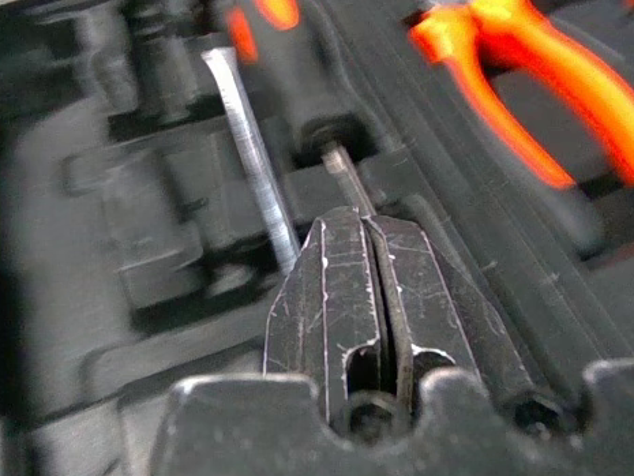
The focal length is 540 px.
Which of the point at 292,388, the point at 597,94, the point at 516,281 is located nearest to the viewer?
the point at 292,388

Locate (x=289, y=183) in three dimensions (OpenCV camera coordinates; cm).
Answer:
(-0.8, -1.5, 15.0)

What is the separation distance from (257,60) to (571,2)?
0.376 feet

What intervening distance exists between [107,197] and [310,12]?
0.089 metres

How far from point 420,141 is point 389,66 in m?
0.031

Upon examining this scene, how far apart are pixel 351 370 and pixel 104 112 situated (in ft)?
0.476

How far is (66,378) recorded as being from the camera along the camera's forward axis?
14.3 centimetres

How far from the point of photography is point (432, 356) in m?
0.061

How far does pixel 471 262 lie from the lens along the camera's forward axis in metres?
0.126

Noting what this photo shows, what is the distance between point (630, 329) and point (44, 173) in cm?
17.9

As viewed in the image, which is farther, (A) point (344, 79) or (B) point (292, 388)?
(A) point (344, 79)

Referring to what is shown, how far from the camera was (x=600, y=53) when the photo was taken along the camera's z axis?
0.162 meters

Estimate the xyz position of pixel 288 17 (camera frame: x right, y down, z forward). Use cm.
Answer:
(-0.9, -7.2, 17.1)

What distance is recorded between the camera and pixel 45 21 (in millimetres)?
193

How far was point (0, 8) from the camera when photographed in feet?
0.605

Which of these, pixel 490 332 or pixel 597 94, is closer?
pixel 490 332

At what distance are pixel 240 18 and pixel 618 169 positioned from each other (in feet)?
0.415

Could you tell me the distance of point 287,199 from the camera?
146 millimetres

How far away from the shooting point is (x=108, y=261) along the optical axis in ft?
0.537

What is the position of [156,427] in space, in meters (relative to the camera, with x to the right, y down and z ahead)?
(-0.037, 0.043, 0.125)

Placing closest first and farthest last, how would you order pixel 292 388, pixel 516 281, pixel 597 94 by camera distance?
1. pixel 292 388
2. pixel 516 281
3. pixel 597 94

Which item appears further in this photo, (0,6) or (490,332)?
(0,6)

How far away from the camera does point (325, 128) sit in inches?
6.05
